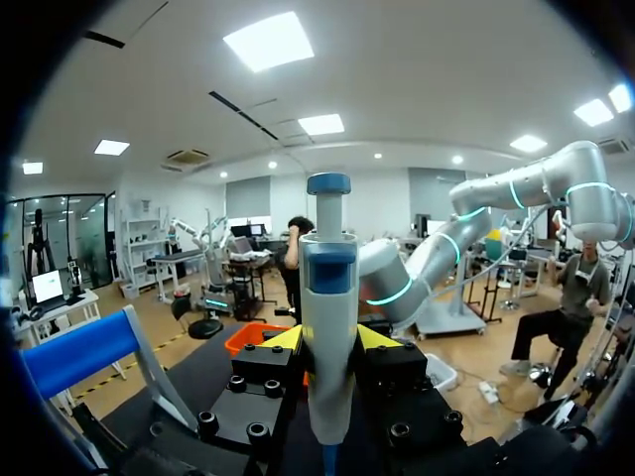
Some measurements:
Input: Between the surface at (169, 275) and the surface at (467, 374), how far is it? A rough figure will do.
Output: Around 5.3 m.
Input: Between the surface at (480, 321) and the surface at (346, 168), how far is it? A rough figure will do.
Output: Around 4.6 m.
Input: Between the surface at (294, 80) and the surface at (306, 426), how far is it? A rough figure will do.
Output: Around 2.5 m.
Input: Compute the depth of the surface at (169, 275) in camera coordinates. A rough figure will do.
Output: About 3.7 m from the camera.
